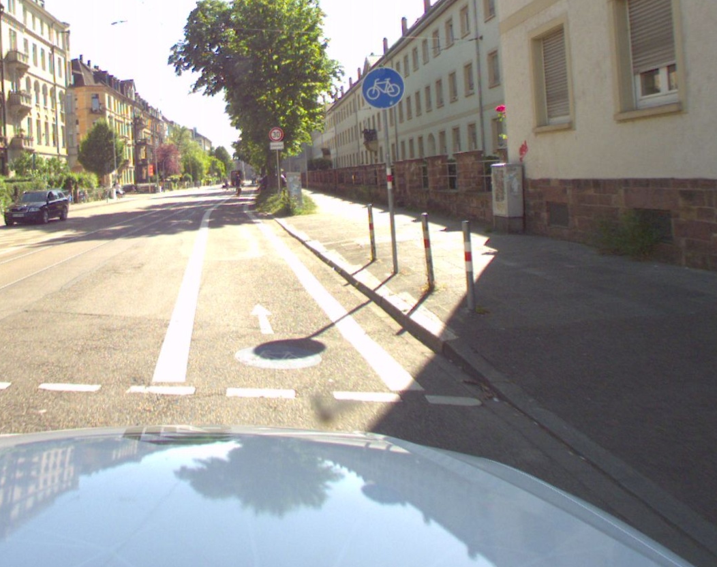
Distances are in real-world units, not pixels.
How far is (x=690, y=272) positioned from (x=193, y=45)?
109 feet

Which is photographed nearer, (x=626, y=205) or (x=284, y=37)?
(x=626, y=205)

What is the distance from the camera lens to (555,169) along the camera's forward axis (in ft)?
40.3

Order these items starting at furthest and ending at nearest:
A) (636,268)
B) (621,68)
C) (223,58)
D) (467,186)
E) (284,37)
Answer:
(223,58) → (284,37) → (467,186) → (621,68) → (636,268)

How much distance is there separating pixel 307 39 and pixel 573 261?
23.3m

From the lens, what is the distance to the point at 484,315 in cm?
719

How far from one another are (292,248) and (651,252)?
695cm

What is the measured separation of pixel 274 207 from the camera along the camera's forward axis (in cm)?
2676

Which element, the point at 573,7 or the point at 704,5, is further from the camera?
the point at 573,7

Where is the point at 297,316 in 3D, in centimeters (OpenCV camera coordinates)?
(-74, 37, 763)

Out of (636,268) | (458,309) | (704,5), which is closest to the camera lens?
(458,309)

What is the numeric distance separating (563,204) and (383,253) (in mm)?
2954

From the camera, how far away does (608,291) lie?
8041 millimetres

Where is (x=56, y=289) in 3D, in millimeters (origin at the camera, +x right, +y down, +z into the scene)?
(-4498, 174, 9273)

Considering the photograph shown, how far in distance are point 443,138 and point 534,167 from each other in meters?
29.3

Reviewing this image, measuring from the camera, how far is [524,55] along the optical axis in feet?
42.2

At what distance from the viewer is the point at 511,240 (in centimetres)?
1270

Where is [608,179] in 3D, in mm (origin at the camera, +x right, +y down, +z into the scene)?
(3311, -1519, 10580)

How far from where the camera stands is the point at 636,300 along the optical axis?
7510mm

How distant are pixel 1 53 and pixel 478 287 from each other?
52803 millimetres

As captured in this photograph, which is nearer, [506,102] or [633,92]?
[633,92]

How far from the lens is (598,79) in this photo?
1055 centimetres

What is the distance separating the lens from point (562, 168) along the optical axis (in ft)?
39.4
